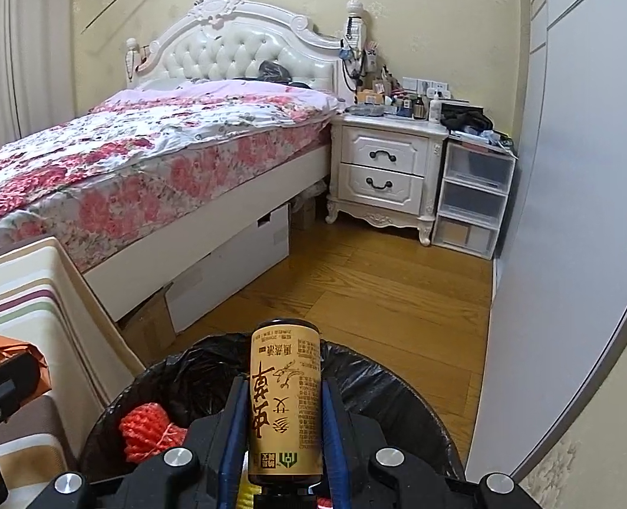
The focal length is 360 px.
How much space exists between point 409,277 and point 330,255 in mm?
358

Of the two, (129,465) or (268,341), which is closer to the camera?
(268,341)

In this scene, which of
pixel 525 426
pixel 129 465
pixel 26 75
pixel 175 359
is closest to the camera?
pixel 129 465

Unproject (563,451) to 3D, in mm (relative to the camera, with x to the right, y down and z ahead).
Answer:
(279, 200, 282)

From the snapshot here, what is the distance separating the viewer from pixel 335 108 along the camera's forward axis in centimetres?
155.8

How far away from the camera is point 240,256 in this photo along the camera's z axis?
127.9 centimetres

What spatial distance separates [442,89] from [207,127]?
1.345 meters

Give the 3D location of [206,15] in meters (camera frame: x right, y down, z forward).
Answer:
(-0.657, -1.618, 1.953)

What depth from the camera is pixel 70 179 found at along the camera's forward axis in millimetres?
624

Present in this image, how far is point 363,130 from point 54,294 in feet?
5.013

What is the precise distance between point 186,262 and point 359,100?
133.4cm

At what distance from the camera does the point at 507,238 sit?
1491mm

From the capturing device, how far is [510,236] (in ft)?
4.550

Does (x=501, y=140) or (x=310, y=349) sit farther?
(x=501, y=140)

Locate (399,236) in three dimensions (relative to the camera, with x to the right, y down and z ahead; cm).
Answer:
(42.8, -9.6, 177.6)

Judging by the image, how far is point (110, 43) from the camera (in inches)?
94.92

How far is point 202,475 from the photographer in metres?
0.067

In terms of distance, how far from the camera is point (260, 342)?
0.373 ft

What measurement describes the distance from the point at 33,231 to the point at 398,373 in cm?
99.4

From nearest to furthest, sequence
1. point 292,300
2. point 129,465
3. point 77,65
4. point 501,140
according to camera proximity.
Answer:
1. point 129,465
2. point 292,300
3. point 501,140
4. point 77,65

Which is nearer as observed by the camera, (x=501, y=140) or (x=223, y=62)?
(x=501, y=140)

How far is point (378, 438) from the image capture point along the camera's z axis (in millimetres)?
84

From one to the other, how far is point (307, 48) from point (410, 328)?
1.625 meters
